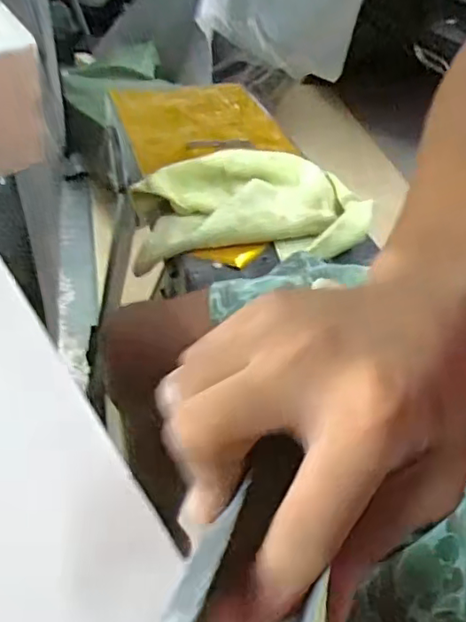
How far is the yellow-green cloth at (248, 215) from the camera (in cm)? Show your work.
Edge pixels: (144, 220), (370, 200)
Real span ≈ 27.8 cm
Span in pixels = √((370 − 144)² + (220 − 200)²) = 227 px
Focal length ≈ 570 px
Depth = focal length × real span ÷ span in pixels = 570 × 27.8 ÷ 227 = 69.8 cm
